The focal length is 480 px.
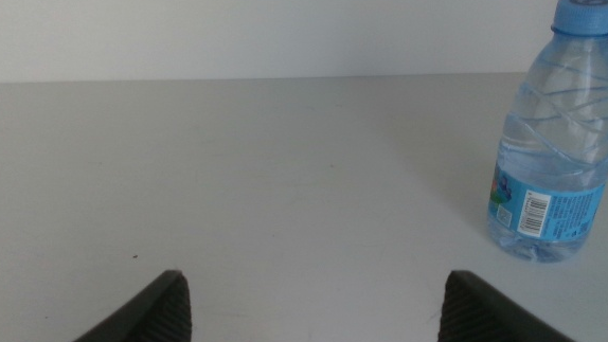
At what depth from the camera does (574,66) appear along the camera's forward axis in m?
0.27

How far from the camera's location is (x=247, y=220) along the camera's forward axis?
0.38 metres

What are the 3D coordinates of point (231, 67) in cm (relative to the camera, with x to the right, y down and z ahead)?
(-9.5, -13.6, 62.6)

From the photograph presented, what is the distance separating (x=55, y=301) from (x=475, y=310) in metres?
0.30

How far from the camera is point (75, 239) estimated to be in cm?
37.2

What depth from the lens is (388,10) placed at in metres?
0.57

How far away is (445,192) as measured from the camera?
0.41 m

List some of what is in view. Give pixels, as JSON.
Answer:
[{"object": "water bottle", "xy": [556, 143]}]

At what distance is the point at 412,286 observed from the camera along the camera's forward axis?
320 millimetres

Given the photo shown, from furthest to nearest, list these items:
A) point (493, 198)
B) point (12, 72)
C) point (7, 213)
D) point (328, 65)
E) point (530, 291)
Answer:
point (12, 72), point (328, 65), point (7, 213), point (493, 198), point (530, 291)

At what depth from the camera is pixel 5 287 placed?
332 millimetres

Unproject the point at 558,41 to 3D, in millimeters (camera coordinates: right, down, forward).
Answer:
(141, -72, 271)

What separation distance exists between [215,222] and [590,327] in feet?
0.86

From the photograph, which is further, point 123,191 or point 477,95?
point 477,95

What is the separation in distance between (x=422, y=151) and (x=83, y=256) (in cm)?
30.7

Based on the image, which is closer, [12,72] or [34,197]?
[34,197]

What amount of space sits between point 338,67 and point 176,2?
21.5cm

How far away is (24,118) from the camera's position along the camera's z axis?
1.823 feet
